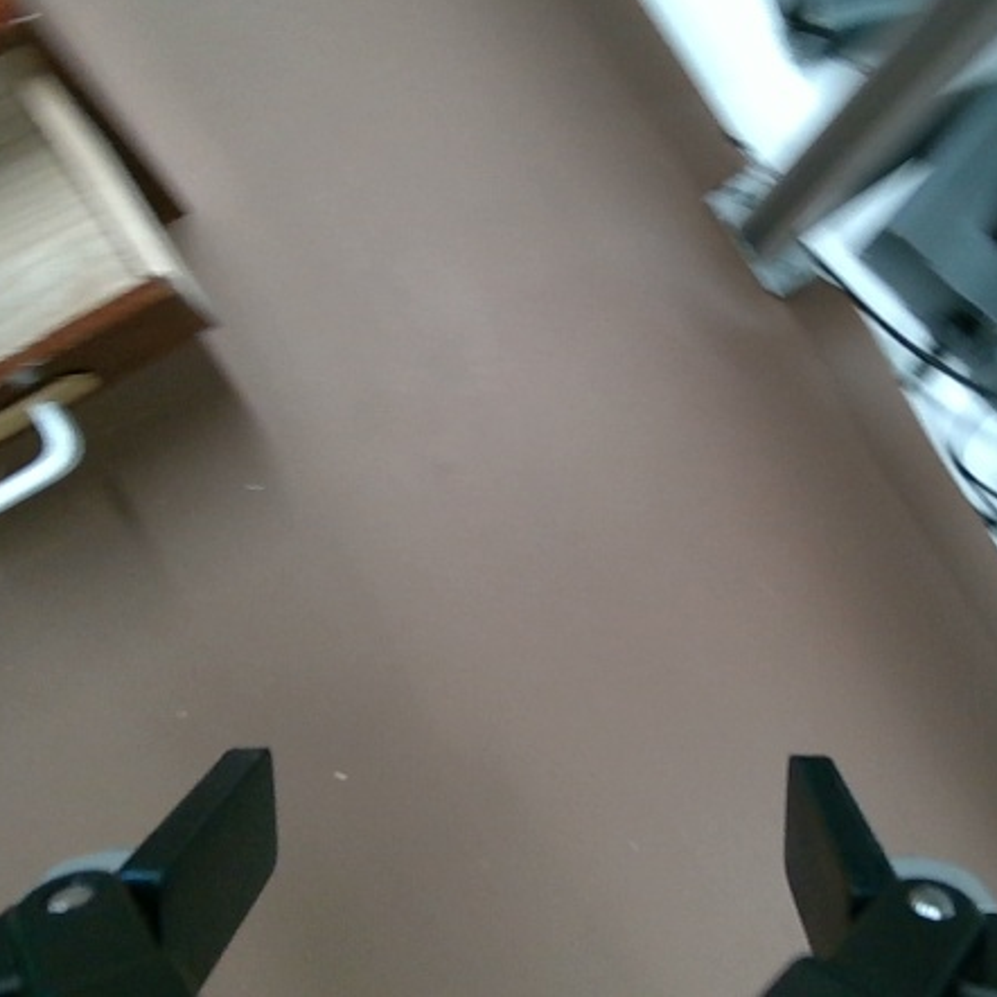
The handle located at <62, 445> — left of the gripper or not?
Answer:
Yep
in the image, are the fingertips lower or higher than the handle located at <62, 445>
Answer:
Lower
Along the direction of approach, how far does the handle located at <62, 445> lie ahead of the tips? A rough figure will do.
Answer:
24 cm
